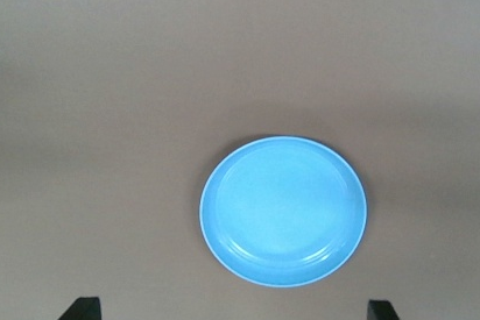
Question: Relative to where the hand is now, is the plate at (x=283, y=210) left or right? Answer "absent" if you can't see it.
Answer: Right

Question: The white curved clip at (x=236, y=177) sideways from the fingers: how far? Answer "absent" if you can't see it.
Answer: absent

